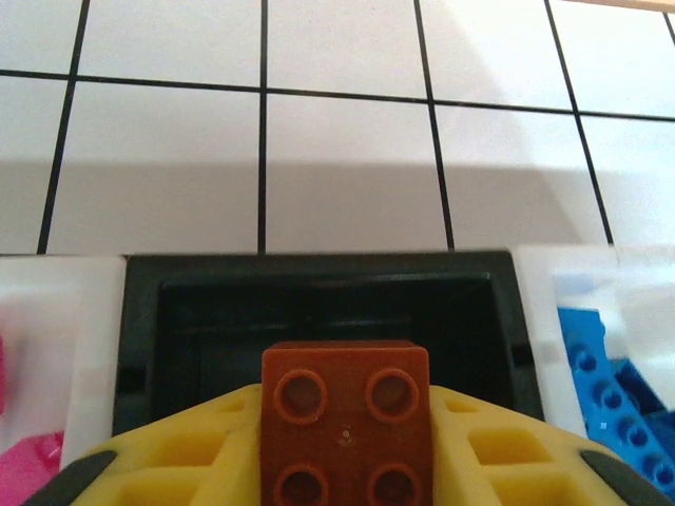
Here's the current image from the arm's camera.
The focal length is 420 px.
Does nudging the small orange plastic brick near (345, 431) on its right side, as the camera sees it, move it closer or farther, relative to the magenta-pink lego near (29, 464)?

closer

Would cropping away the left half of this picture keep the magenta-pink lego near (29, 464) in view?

no

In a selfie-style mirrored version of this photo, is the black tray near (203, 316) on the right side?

yes

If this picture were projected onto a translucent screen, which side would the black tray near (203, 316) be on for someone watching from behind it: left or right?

right

